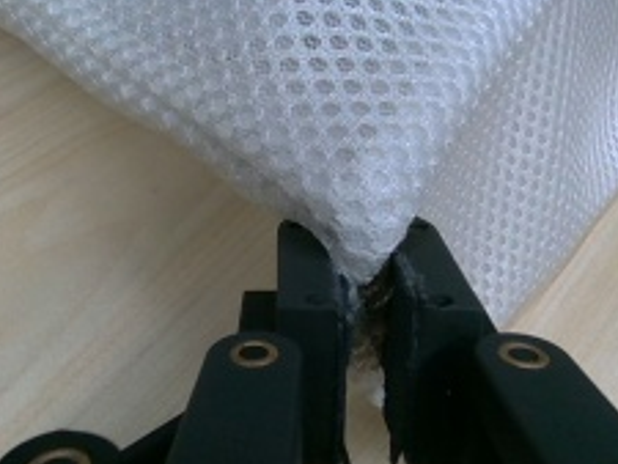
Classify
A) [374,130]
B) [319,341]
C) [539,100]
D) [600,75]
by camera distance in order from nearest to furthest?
[319,341], [374,130], [539,100], [600,75]

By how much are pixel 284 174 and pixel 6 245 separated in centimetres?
8.8

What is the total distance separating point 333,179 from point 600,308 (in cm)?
10.3

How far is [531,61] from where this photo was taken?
15.8cm

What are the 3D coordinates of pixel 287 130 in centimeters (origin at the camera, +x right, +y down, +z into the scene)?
(-0.4, -1.8, 10.5)

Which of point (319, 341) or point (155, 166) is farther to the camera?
point (155, 166)

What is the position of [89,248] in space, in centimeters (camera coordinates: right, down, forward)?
(-5.6, 0.4, 15.1)

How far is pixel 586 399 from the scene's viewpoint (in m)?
0.063

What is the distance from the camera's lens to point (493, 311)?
5.56 inches

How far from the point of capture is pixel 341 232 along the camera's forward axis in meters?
0.095

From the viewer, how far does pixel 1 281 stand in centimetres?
14.4

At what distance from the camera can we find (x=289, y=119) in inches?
4.24

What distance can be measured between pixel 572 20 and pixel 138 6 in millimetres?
118

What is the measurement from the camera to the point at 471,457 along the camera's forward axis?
0.244 ft

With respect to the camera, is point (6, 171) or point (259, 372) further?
point (6, 171)

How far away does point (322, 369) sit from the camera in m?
0.079

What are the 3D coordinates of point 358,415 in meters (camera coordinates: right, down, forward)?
(0.011, 0.041, 0.135)

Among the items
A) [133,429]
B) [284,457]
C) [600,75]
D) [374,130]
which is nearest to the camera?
[284,457]

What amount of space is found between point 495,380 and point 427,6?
0.279 feet

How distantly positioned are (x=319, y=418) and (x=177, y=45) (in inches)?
3.57

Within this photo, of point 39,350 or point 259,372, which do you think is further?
point 39,350

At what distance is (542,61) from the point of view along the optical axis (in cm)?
16.0

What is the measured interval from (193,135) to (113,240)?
2.03 inches
